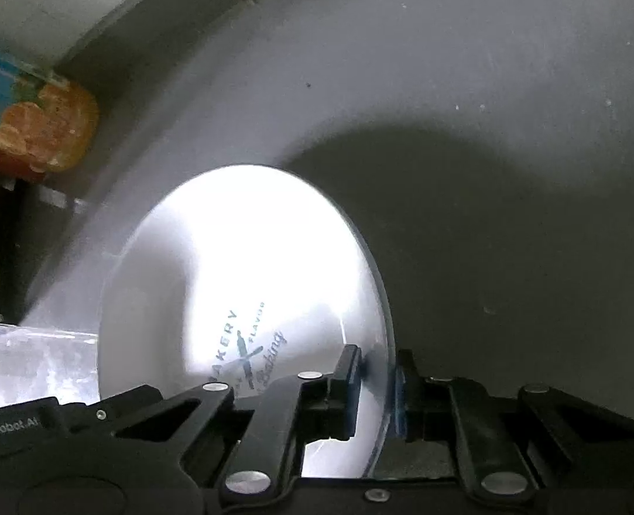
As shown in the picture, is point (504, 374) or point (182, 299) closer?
point (504, 374)

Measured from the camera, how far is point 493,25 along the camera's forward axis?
0.175m

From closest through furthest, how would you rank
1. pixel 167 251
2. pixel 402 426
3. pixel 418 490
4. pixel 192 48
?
pixel 418 490 < pixel 402 426 < pixel 167 251 < pixel 192 48

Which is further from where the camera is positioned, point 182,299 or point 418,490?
point 182,299

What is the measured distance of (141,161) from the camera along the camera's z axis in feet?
0.931

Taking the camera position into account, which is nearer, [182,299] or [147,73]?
[182,299]

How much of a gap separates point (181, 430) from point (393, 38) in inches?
7.93

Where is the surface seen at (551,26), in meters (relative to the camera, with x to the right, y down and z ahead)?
(0.105, -0.108, 0.160)

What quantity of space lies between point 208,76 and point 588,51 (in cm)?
22.6

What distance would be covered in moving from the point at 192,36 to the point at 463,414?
0.312m

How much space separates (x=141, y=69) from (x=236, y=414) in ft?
1.051

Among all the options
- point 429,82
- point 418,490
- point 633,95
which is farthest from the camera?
point 429,82

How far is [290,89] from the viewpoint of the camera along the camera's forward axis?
227 mm

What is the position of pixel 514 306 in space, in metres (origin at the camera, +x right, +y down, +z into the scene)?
(0.073, 0.019, 0.151)

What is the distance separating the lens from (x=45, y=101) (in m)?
0.281

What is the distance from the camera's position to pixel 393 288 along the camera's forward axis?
17.7cm

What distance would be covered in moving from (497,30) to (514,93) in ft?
0.125

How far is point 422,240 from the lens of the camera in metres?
0.174

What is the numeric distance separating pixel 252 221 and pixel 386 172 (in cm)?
6.2

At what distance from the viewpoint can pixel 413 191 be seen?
180 mm

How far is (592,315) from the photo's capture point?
0.444 ft

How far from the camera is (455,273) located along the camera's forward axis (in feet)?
0.541

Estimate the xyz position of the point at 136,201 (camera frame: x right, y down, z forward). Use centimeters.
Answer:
(-12.3, -3.7, 27.7)
